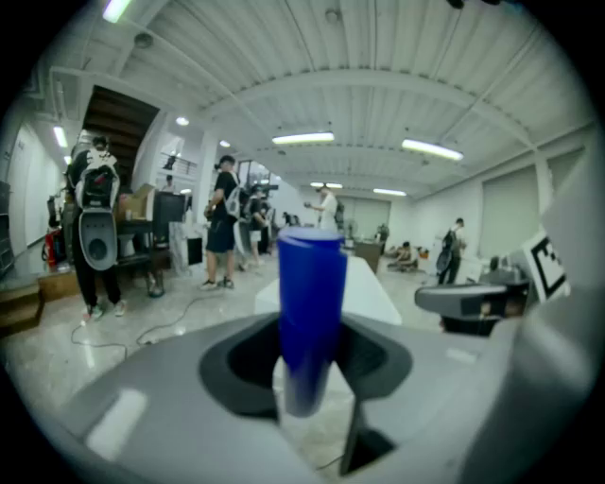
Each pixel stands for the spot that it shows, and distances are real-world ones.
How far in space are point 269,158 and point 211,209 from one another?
10.501ft

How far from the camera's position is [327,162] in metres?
3.761

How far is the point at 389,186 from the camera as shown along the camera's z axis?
4.218 metres

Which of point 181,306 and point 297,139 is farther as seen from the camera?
point 297,139

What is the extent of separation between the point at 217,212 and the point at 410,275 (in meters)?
4.215

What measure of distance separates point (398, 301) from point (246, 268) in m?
2.608

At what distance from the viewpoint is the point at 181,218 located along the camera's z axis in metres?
1.953

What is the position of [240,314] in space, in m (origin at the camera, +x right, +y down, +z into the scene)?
(-0.618, 0.716, 1.256)

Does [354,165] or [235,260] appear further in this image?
[354,165]

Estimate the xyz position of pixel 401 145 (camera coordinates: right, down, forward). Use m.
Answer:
(2.008, -1.991, 2.250)

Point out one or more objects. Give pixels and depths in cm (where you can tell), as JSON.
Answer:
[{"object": "white bathtub", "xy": [371, 285], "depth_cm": 97.3}, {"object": "blue bottle", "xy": [311, 311]}]

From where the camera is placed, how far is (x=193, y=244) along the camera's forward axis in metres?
1.813

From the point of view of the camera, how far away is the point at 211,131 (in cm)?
197.4

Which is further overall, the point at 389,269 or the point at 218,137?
the point at 389,269

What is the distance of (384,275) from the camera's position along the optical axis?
9.853 ft

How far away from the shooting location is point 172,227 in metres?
1.709

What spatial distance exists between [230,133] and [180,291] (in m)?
3.062

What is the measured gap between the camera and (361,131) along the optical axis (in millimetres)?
2178
